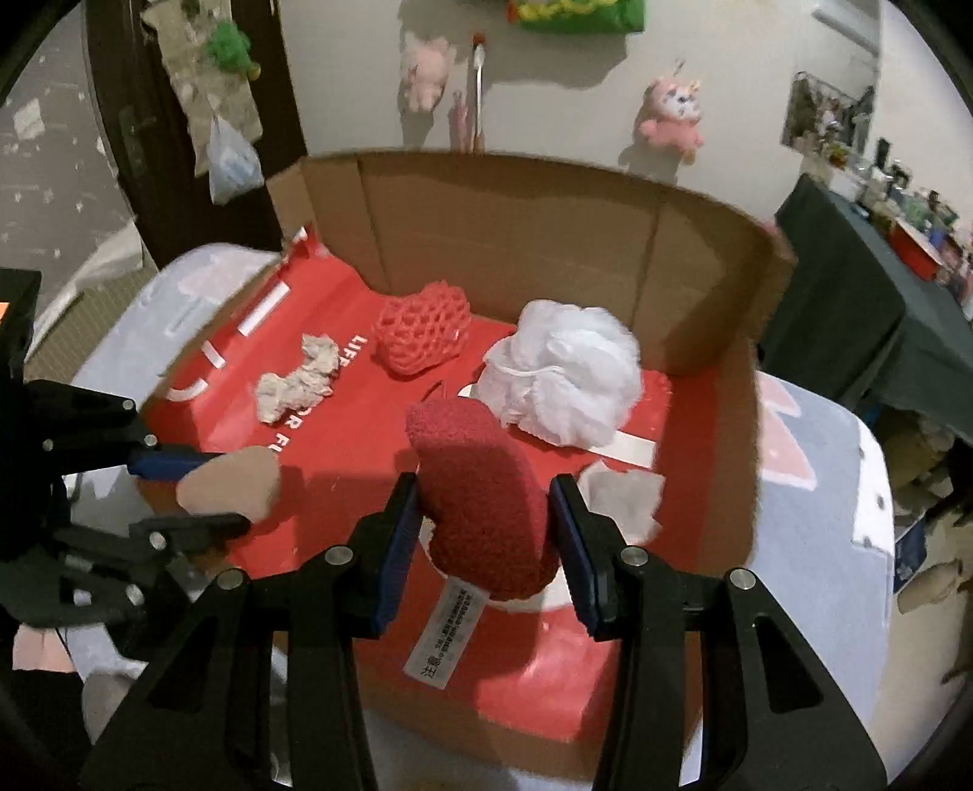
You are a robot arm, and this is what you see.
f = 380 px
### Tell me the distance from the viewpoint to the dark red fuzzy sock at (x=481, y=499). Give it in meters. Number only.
0.10

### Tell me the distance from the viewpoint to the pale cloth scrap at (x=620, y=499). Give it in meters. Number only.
0.19

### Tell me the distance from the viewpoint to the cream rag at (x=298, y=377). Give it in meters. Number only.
0.24

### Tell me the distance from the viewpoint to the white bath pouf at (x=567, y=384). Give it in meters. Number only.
0.20

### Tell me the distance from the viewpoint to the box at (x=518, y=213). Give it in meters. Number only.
0.22

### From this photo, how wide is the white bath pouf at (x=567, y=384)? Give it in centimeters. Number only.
9

